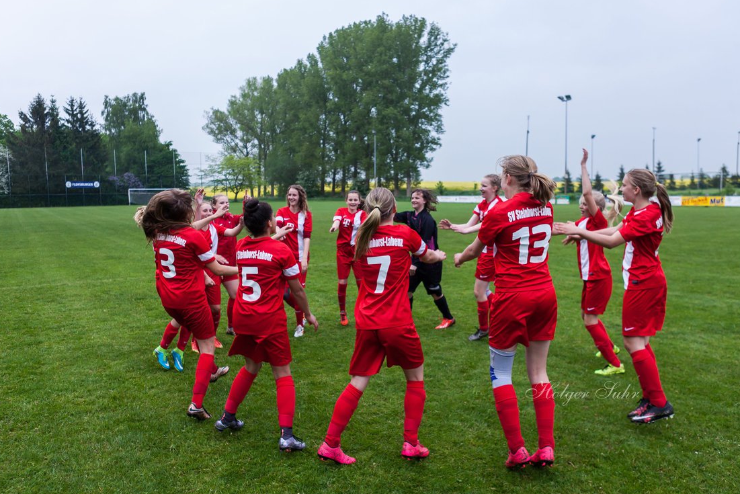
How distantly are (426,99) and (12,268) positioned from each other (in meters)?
55.8

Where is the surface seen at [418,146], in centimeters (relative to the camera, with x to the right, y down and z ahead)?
(596, -1246, 6355)

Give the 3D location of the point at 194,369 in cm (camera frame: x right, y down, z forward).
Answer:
(-203, 141, 594)

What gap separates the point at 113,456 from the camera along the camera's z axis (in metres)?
3.93

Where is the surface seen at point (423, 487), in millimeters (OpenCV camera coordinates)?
(373, 1668, 3573)

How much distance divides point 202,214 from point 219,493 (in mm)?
3612

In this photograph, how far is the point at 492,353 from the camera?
384 centimetres

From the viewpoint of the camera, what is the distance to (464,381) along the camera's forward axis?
552 cm

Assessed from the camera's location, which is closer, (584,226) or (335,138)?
(584,226)

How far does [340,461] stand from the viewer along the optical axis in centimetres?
384

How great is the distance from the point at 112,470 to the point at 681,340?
686cm

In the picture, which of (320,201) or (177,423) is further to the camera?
(320,201)

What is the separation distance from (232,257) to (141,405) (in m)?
2.90

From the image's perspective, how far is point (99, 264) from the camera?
43.9 ft

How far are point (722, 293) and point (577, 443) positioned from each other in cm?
767

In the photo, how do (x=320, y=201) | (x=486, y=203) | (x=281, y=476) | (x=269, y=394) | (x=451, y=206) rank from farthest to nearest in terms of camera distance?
(x=320, y=201) > (x=451, y=206) > (x=486, y=203) > (x=269, y=394) > (x=281, y=476)

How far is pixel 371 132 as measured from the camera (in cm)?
6266

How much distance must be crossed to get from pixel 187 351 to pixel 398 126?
5856 cm

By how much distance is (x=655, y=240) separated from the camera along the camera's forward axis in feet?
14.7

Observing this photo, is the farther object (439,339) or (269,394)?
(439,339)

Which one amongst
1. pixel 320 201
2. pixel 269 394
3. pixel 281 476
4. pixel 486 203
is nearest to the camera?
pixel 281 476

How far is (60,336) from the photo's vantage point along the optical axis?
7.07 meters

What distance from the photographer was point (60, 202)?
53.2 metres
